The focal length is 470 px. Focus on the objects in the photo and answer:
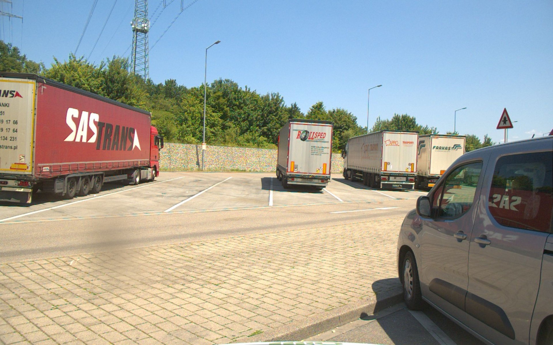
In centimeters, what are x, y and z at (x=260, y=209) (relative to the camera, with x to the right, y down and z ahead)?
(-79, 142, 1757)

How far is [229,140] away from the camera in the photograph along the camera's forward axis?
52735 millimetres

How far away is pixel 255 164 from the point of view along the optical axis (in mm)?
54097

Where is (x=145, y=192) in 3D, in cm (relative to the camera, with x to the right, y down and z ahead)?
(-635, 103, 2173)

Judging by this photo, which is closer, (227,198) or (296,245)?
(296,245)

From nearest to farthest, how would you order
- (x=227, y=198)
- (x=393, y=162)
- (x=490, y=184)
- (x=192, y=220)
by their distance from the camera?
(x=490, y=184) → (x=192, y=220) → (x=227, y=198) → (x=393, y=162)

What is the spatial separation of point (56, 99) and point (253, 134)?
4174 centimetres

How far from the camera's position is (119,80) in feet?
147

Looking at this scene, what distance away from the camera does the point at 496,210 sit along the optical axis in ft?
11.8

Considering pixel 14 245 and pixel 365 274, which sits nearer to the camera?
pixel 365 274

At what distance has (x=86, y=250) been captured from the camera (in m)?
7.87

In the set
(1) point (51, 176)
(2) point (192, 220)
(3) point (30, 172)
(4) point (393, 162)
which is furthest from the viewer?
(4) point (393, 162)

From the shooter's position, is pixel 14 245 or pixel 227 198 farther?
pixel 227 198

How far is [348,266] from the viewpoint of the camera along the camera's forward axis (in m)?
6.82

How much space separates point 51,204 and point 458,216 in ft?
49.6

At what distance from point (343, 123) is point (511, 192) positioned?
68213mm

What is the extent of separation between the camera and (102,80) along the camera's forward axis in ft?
141

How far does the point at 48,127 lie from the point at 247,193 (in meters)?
10.7

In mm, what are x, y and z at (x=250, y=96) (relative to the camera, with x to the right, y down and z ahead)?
(-3848, -8798, 58712)

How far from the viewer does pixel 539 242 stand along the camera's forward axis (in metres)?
2.96

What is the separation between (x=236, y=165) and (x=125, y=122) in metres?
28.9

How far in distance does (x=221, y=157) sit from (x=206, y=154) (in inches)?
75.6

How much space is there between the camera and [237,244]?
828cm
